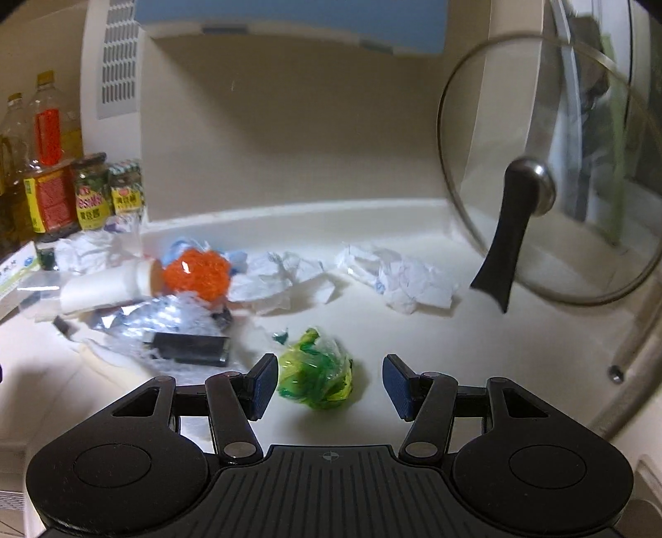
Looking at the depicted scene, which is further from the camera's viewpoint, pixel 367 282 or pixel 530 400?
pixel 367 282

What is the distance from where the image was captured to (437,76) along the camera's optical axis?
33.3 cm

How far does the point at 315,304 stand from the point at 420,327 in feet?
0.346

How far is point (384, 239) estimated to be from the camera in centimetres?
43.7

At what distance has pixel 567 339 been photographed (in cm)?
28.4

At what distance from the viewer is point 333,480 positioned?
4.8cm

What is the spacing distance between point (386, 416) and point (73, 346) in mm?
281

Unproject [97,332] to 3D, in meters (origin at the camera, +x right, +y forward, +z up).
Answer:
(-0.213, 0.227, -0.044)

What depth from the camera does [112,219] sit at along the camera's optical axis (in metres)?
0.361

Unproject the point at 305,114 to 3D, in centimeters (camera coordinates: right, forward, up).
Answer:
(-2.4, 30.6, 18.9)

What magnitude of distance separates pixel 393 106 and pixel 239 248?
0.856 feet

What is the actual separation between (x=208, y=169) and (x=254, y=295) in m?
0.154

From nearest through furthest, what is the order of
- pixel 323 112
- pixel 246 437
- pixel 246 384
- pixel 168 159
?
pixel 246 437 < pixel 246 384 < pixel 168 159 < pixel 323 112

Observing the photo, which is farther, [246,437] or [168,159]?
[168,159]

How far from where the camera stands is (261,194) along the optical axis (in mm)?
340

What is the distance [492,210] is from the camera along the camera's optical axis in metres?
0.416

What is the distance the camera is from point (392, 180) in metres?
0.406
